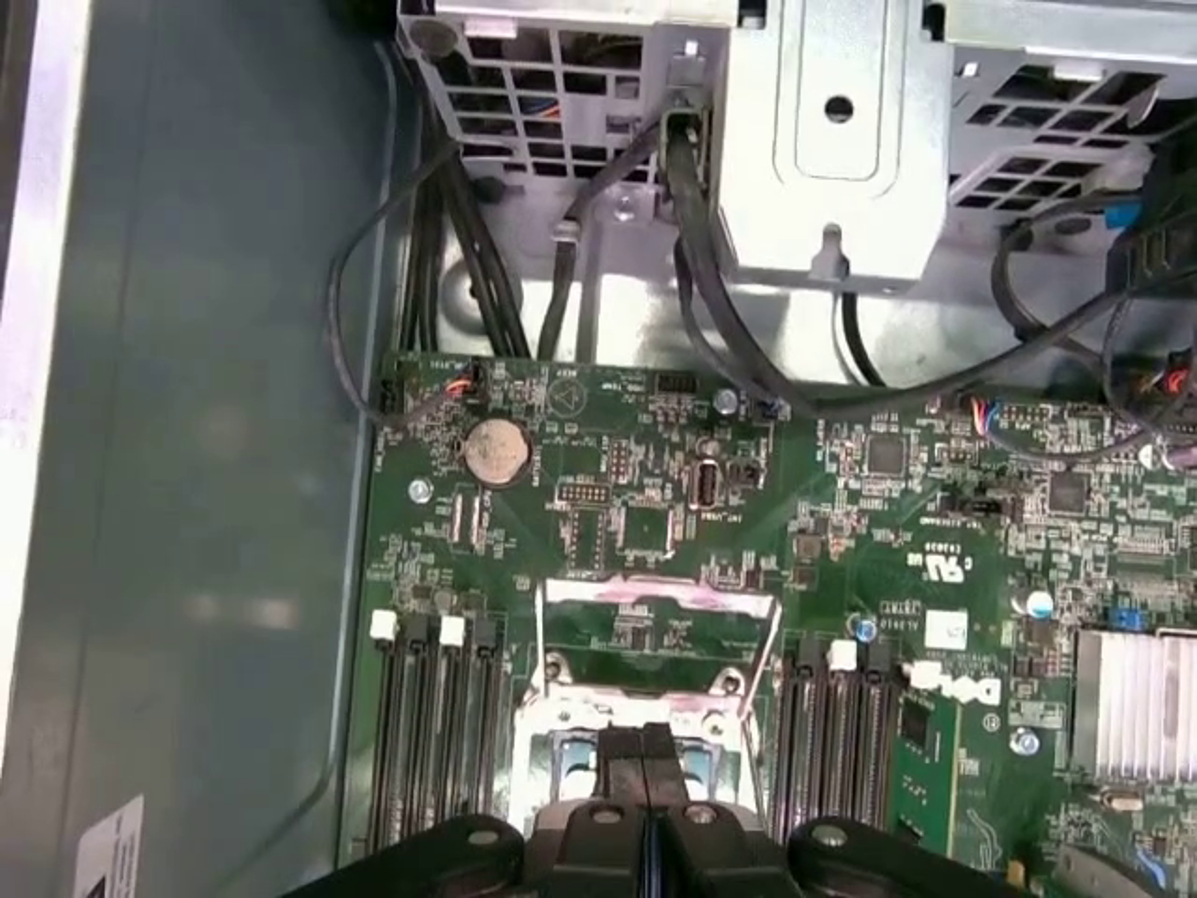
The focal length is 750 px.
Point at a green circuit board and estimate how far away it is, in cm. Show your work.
Pixel: (638, 534)
Opposite edges: (364, 606), (1150, 638)
Span in pixels = sqrt((1150 - 364)^2 + (638 - 606)^2) = 787 px
Real span ≈ 24.2 cm
Depth = focal length * real span / span in pixels = 750 * 24.2 / 787 = 23.1 cm
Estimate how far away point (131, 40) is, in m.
0.112
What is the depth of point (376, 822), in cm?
22.8
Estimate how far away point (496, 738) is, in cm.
23.0
